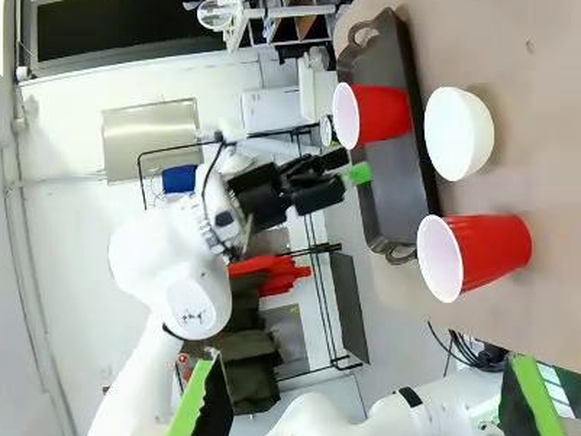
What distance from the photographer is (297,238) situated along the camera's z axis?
453.7cm

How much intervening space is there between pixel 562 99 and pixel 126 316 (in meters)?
4.12

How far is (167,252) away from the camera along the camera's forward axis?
612 millimetres

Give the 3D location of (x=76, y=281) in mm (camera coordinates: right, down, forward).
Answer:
(-1765, 513, 4053)

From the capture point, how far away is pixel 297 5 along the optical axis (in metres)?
2.98

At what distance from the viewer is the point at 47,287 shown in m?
4.02

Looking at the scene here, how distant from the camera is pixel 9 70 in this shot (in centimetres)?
375.4

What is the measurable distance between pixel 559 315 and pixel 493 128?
0.23 m

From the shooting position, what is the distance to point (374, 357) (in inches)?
170.16

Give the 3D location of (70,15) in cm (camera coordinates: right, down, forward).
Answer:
(-187.8, -167.4, 392.6)

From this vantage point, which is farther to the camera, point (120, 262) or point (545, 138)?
point (120, 262)

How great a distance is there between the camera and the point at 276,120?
13.399ft

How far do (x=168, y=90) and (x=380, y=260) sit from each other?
3468mm

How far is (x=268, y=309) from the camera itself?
4.61 metres

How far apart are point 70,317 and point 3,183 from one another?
122.2cm

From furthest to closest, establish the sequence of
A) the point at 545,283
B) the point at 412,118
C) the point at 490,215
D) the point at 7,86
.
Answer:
the point at 7,86
the point at 412,118
the point at 490,215
the point at 545,283

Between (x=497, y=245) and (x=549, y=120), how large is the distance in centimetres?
14.6

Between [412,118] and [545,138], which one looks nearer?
[545,138]

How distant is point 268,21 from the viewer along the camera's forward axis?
310.5 centimetres

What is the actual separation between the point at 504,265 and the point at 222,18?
2713 mm

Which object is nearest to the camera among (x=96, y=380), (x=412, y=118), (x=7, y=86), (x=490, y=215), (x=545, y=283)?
(x=545, y=283)

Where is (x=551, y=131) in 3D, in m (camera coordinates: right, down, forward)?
(0.264, -0.090, 0.484)

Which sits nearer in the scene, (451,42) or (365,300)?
(451,42)
